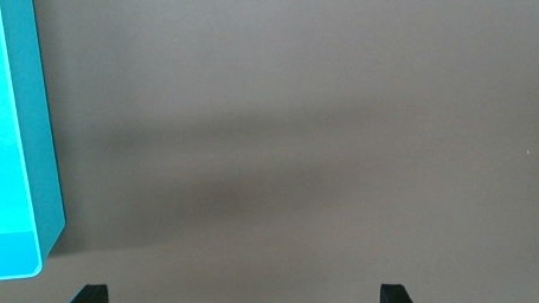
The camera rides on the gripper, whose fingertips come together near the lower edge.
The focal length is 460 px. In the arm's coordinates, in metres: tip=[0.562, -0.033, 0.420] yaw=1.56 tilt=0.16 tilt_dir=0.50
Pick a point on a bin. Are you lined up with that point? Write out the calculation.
Bin: pixel (29, 102)
Going straight down, the gripper lands at: (239, 93)
Offset right in the picture ≈ -0.232 m
Offset up in the picture ≈ 0.007 m
Picture right, in the arm's axes = (cos(yaw), sin(yaw)) = (cos(1.56), sin(1.56)) = (0.011, 1.000)
Picture up, in the arm's axes = (-sin(yaw), cos(yaw)) = (-1.000, 0.011)
Move = offset right · picture right + offset up · picture up = -0.232 · (0.011, 1.000) + 0.007 · (-1.000, 0.011) = (-0.010, -0.232) m
New position = tip + move = (0.562, -0.033) + (-0.010, -0.232) = (0.552, -0.265) m
Distance to move = √((-0.010)² + (-0.232)²) = 0.232 m
Lined up (within 0.02 m)? 0.232 ≥ 0.02, so no
